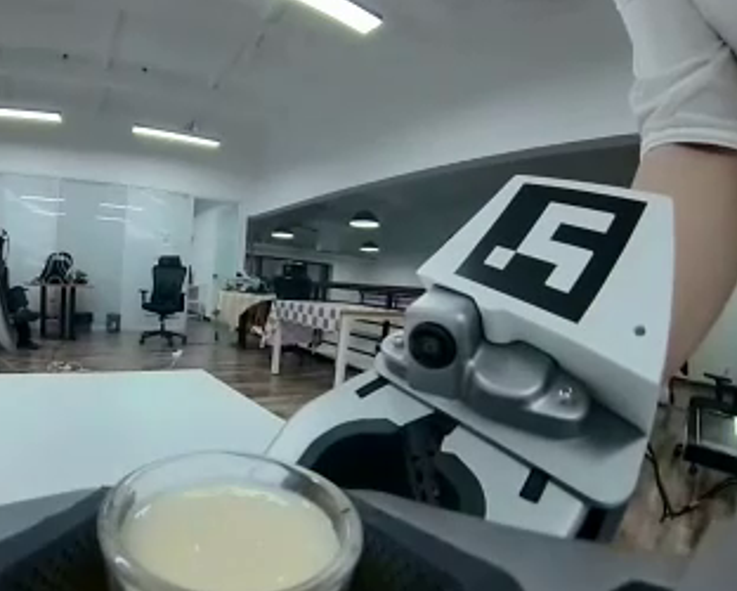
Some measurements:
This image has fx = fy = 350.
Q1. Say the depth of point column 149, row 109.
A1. 457 centimeters

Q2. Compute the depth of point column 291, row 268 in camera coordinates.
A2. 409 centimeters

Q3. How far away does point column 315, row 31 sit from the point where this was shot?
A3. 357 centimeters

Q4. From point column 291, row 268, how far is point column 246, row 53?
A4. 267 centimeters

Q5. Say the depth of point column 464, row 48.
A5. 338 centimeters

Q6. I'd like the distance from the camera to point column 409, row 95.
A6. 387 centimeters

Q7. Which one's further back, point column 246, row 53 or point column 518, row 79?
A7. point column 246, row 53

